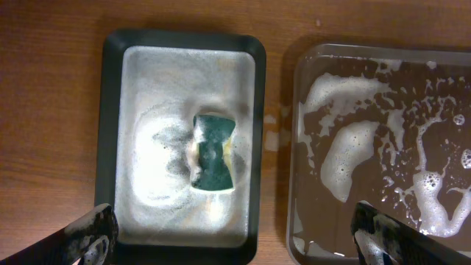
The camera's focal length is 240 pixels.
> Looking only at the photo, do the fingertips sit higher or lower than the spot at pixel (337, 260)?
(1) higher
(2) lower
(1) higher
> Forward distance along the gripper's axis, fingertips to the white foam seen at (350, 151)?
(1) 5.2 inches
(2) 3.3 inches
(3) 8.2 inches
(3) 8.2 inches
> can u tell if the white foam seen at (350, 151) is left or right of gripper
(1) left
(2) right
(2) right
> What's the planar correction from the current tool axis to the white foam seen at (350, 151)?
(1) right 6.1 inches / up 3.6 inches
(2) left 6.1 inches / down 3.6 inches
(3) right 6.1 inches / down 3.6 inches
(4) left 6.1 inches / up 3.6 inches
(3) right 6.1 inches / down 3.6 inches
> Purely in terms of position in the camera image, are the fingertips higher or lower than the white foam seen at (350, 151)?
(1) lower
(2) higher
(1) lower
